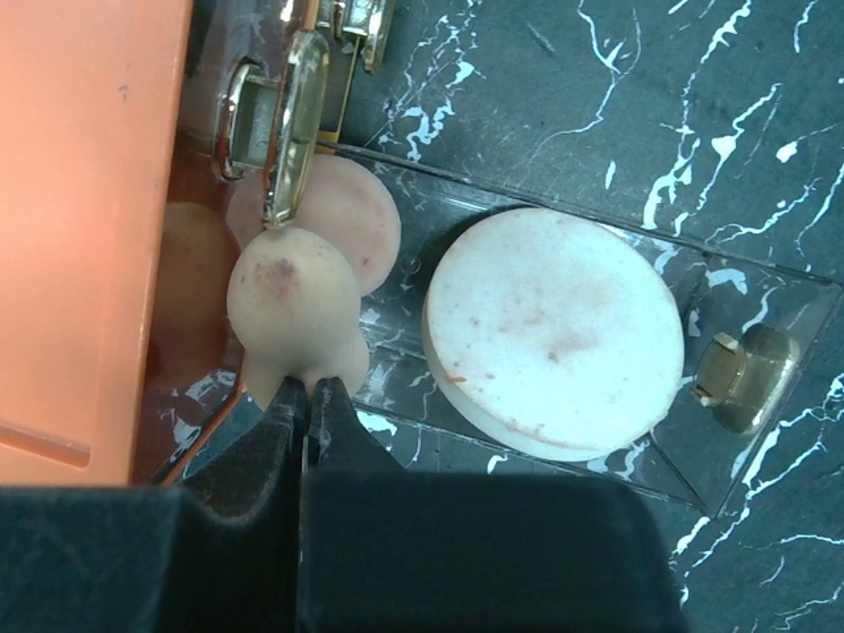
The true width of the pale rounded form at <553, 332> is 8.6cm.
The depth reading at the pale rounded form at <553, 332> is 19.0cm.
